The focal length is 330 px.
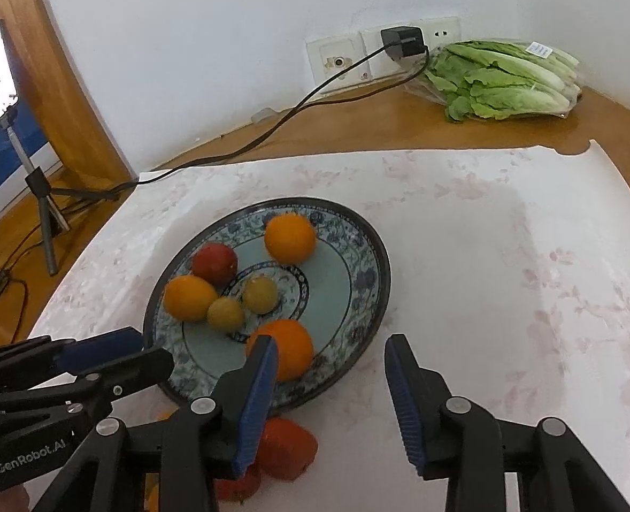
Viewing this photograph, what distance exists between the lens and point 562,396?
0.122 metres

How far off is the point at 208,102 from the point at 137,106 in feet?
0.372

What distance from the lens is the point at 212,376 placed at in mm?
187

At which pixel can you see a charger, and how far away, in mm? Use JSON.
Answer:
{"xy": [402, 39], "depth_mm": 370}

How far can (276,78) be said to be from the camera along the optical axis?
44.8 cm

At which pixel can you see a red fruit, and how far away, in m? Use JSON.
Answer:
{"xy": [215, 262], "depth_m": 0.223}

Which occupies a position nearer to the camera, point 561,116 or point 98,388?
point 98,388

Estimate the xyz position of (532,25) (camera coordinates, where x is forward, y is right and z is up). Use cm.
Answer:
(39.1, 39.0, 42.6)

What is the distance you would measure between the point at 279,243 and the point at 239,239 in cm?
6.2

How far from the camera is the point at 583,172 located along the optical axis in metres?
0.218

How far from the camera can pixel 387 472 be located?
131 mm

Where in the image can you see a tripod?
(38, 184)

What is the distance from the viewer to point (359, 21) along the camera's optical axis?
0.409 metres

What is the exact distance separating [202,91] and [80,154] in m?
0.224

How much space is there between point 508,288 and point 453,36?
1.601ft

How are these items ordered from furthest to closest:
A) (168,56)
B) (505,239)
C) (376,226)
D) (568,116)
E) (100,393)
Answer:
(168,56) > (568,116) > (376,226) > (505,239) > (100,393)

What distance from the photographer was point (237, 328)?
0.201 meters

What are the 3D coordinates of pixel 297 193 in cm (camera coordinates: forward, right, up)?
(30.7, -1.7, 5.9)

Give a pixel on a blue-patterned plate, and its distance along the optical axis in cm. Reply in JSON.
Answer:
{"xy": [369, 273], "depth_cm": 20.2}

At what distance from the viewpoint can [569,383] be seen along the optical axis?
12.5 cm

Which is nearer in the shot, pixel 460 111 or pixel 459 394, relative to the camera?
pixel 459 394
